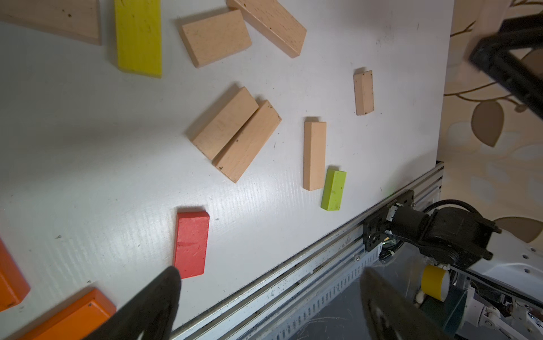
> What size is the red block seen at (193,222) along its longest edge?
Looks like 6.2 centimetres.
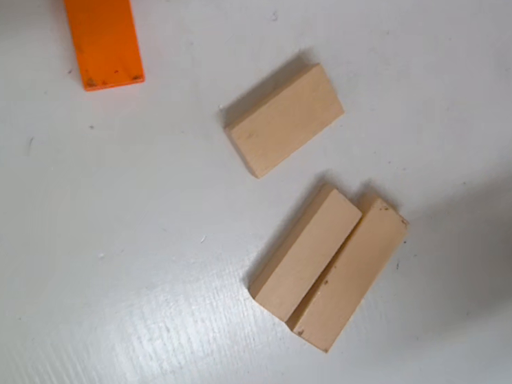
> What size is the beige block seen at (285,279) along its longest edge?
Looks like 7.3 centimetres.
